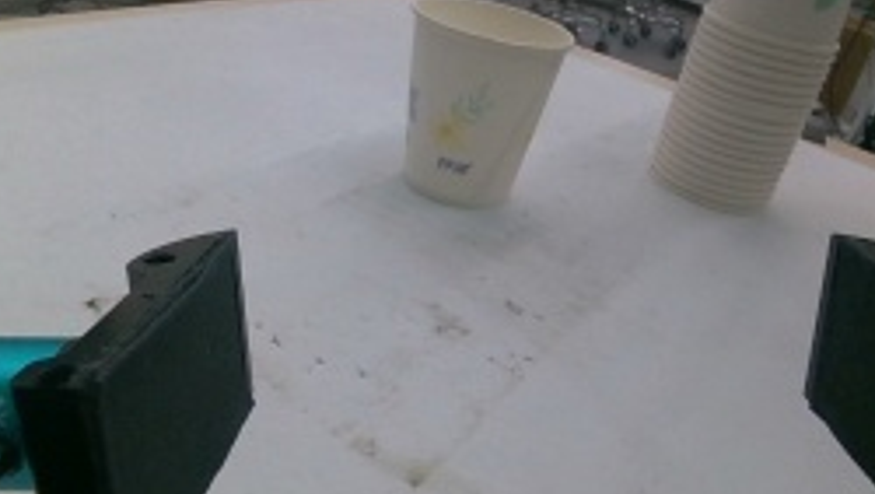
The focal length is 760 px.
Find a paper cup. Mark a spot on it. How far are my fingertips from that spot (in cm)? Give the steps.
Where the fingertips would meet: pixel (527, 319), depth: about 11.4 cm
Paper cup: pixel (491, 50), depth: about 31.0 cm
Ahead = object depth - fingertip depth = 31.0 - 11.4 = 19.6 cm
Right of the fingertips: about 0.2 cm
Down from the fingertips: about -9.6 cm
Straight-line distance = sqrt(ahead^2 + right^2 + down^2) = sqrt(19.6^2 + 0.2^2 + (-9.6)^2) = 21.8 cm
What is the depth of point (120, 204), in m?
0.30
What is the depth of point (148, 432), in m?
0.07
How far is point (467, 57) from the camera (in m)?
0.31
